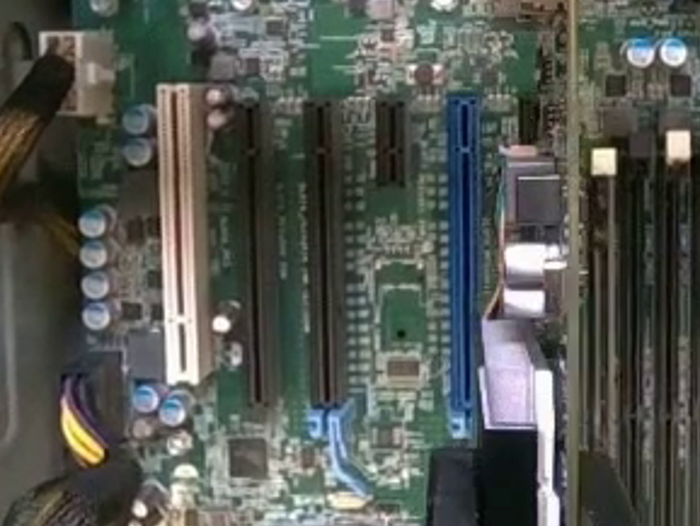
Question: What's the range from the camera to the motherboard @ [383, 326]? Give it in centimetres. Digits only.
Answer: 28.6

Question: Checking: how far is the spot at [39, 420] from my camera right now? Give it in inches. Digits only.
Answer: 11.2

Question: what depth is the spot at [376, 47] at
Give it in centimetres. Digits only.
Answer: 27.3

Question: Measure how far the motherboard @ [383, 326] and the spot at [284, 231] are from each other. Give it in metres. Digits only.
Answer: 0.040

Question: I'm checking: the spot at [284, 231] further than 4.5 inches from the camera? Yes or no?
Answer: yes

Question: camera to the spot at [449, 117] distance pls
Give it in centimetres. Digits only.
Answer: 26.9

